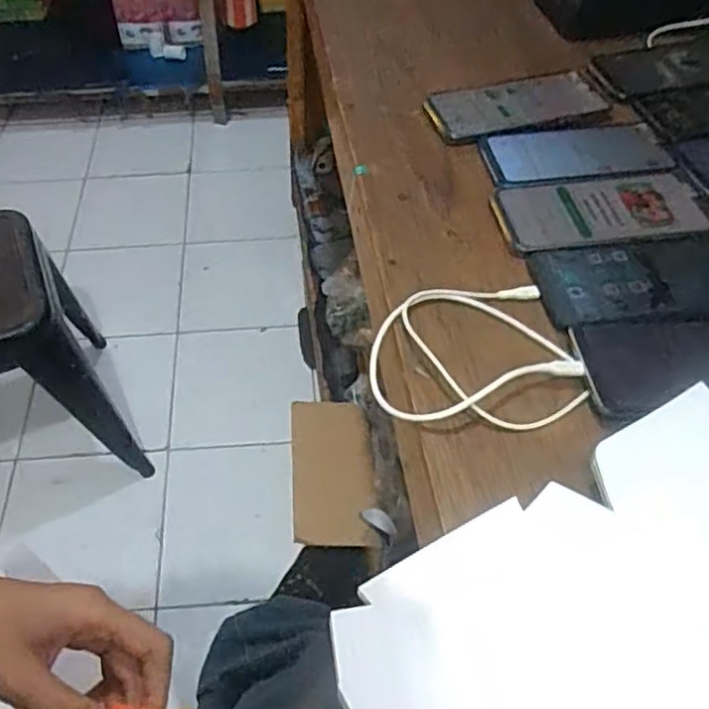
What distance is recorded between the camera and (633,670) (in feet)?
1.169

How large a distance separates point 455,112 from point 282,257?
0.958 metres

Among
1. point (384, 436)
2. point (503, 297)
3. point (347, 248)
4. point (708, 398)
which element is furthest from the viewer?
point (347, 248)

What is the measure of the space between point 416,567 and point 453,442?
92 mm

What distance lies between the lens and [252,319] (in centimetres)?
145.3

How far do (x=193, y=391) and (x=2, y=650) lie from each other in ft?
3.437

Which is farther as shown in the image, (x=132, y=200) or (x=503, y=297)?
(x=132, y=200)

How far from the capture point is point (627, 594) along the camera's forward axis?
37.3 centimetres

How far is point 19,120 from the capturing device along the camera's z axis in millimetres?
1686

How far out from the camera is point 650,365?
1.471 feet

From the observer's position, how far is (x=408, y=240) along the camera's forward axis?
0.542 m

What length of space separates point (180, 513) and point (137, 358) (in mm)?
378

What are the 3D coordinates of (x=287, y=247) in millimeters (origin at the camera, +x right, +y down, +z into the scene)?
(-164, -260, 1567)

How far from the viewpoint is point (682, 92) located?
2.154ft

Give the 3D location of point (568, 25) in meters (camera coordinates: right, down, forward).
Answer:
(0.238, -0.369, 0.737)

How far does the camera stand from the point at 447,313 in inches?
19.46

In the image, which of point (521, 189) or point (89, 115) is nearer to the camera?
point (521, 189)

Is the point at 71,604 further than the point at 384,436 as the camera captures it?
No

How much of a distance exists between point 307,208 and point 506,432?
3.725 feet

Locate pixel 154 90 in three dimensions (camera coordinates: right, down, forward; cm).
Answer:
(-57.5, -76.0, 180.0)

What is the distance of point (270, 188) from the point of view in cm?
169.6

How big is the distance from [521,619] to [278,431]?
947mm

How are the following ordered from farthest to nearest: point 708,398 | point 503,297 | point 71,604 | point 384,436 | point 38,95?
point 38,95
point 384,436
point 503,297
point 708,398
point 71,604
